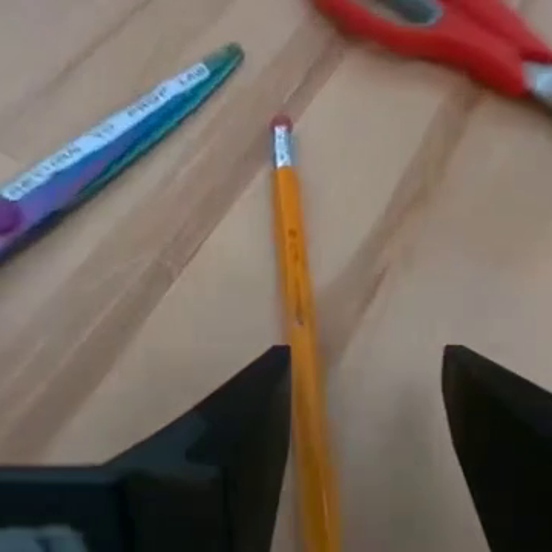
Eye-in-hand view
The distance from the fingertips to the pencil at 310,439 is 0.02 m.
